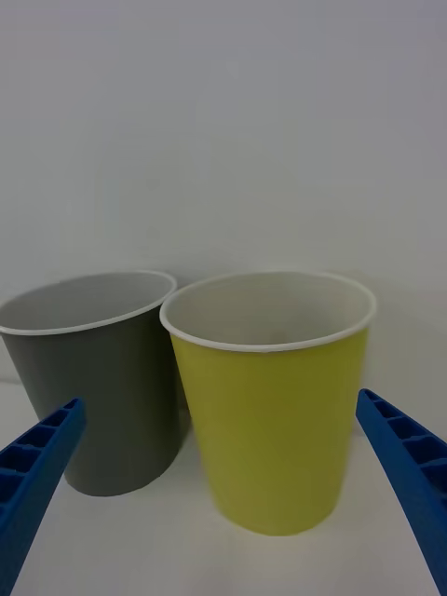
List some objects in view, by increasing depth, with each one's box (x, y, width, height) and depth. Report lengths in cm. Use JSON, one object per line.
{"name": "yellow paper cup", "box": [160, 271, 216, 264], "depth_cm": 27.6}
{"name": "dark gray paper cup", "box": [0, 271, 181, 224], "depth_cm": 35.2}

